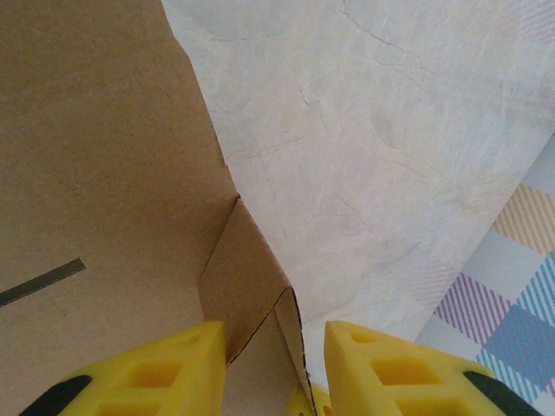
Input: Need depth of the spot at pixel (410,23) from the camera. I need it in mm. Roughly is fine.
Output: 173
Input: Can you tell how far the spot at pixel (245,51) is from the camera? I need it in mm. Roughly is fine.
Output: 123
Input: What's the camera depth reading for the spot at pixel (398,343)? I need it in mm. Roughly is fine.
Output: 74
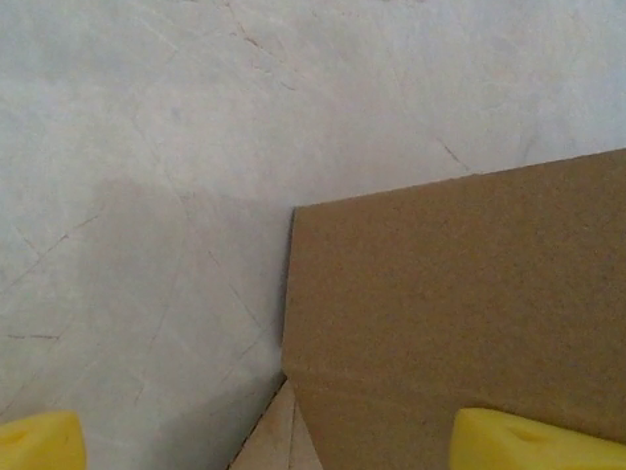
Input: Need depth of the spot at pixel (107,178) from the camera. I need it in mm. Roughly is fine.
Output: 102
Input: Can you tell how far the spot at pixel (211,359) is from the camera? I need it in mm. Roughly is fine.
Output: 121
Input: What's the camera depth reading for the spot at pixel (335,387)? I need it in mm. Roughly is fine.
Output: 118
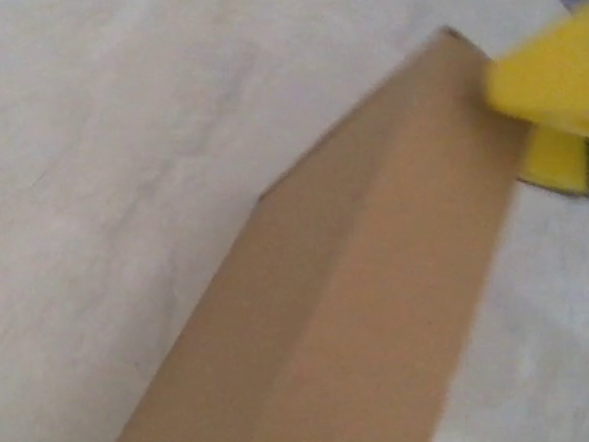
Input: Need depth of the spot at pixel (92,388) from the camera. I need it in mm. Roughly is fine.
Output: 246
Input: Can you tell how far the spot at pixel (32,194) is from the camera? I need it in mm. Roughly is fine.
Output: 264
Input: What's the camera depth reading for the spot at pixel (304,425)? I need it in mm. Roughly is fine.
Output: 138
